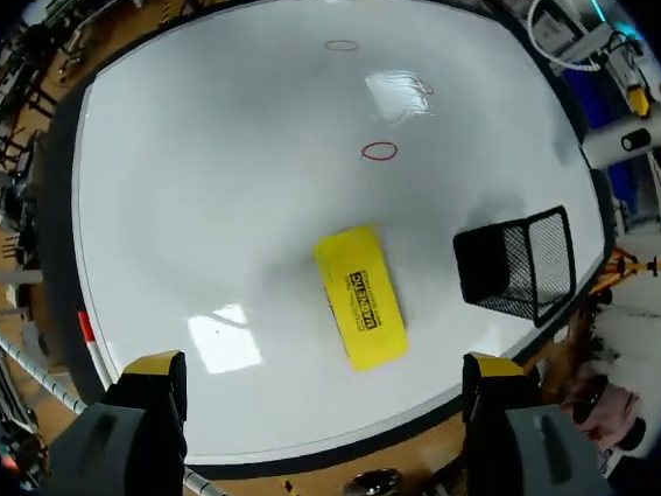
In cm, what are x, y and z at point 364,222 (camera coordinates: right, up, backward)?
(2.9, 2.2, -21.1)

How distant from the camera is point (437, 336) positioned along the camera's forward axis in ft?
0.698

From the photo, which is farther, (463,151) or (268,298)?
(463,151)

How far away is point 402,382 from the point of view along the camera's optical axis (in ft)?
0.677

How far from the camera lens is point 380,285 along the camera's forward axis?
18.4cm

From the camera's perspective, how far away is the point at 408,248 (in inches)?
8.45

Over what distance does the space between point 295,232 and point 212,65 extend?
22.7cm

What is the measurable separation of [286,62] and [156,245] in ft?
0.773

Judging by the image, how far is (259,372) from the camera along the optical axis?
7.57 inches

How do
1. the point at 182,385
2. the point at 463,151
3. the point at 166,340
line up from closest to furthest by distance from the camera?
the point at 182,385 → the point at 166,340 → the point at 463,151

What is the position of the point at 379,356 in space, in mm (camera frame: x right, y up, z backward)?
(39, -86, -180)

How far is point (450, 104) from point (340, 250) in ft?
0.753

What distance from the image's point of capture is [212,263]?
7.63 inches

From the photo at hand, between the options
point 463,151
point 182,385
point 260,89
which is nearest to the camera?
point 182,385

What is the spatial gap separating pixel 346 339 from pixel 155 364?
0.139m

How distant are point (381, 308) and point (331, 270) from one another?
49 mm

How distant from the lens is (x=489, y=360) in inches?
2.97

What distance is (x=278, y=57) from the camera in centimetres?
21.4

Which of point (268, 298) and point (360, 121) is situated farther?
point (360, 121)

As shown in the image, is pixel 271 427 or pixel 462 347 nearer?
pixel 271 427

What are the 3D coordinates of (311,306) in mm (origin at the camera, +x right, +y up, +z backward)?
(-16, -49, -201)

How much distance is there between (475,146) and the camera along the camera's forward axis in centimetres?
23.4

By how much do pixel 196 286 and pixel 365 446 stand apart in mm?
239
